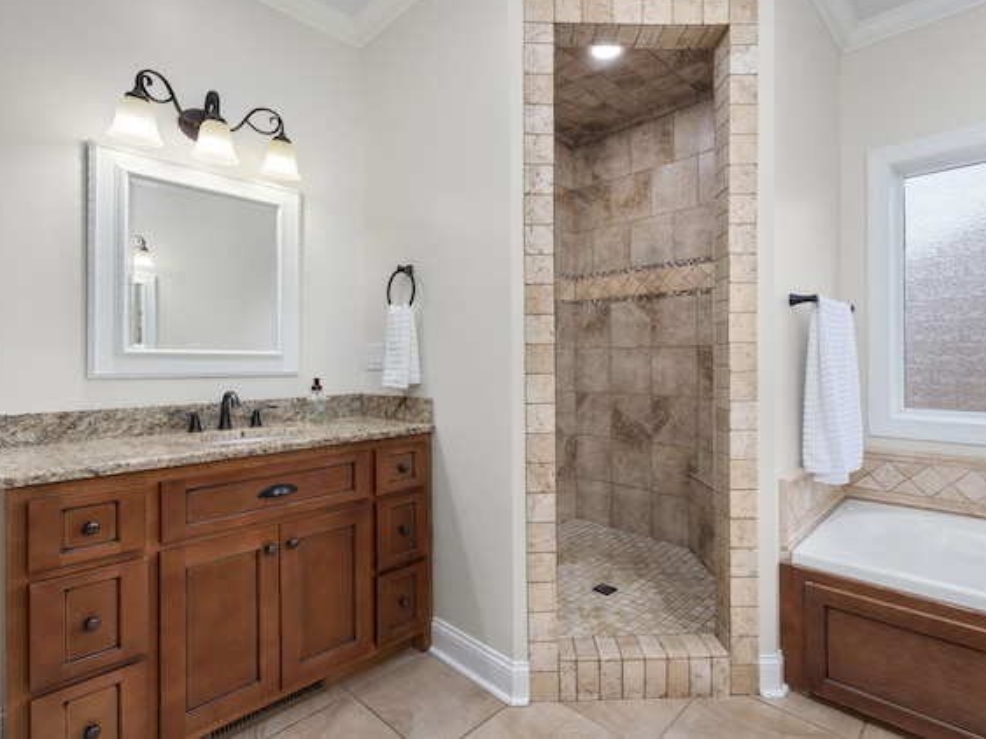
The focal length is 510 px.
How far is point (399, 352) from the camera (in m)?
2.057
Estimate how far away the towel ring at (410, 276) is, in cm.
211.9
